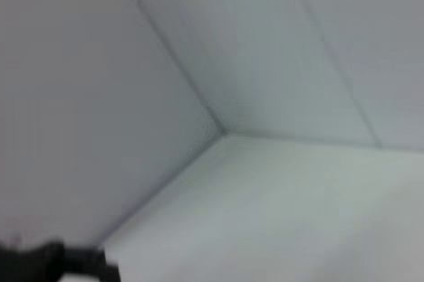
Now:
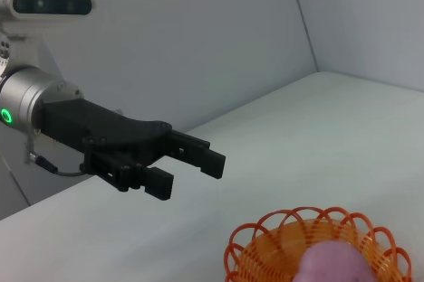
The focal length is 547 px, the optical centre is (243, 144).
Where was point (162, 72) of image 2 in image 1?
[73, 182]
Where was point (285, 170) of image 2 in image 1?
[211, 254]
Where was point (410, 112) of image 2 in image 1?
[311, 166]
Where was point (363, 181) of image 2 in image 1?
[281, 250]
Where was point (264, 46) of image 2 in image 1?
[167, 128]
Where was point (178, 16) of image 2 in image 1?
[75, 125]
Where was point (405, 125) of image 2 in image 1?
[308, 181]
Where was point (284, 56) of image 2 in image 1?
[188, 132]
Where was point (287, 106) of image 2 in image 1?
[203, 181]
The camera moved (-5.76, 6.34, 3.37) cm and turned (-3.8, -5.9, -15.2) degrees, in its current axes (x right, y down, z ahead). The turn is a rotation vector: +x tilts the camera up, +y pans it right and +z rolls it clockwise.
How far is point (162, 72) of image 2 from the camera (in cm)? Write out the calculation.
In image 1: (73, 182)
Lens distortion: small
Corrected for the turn = (73, 182) rotated by (3.8, 5.9, 15.2) degrees = (133, 108)
Shift in y = 108 - 72 = 36 px
Pixels from centre = 108 - 144 = -36 px
Depth = (focal length * move down - pixels from centre * move ahead) / shift = (547 * 6.34 - (-36) * 3.37) / 36 = (3467.98 - (-121.32)) / 36 = 3589.3 / 36 = 99.7 cm
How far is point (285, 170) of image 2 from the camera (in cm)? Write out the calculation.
In image 1: (211, 254)
Lens distortion: small
Corrected for the turn = (211, 254) rotated by (3.8, 5.9, 15.2) degrees = (244, 212)
Shift in y = 212 - 170 = 42 px
Pixels from centre = 212 - 144 = 68 px
Depth = (focal length * move down - pixels from centre * move ahead) / shift = (547 * 6.34 - 68 * 3.37) / 42 = (3467.98 - 229.16) / 42 = 3238.82 / 42 = 77.1 cm
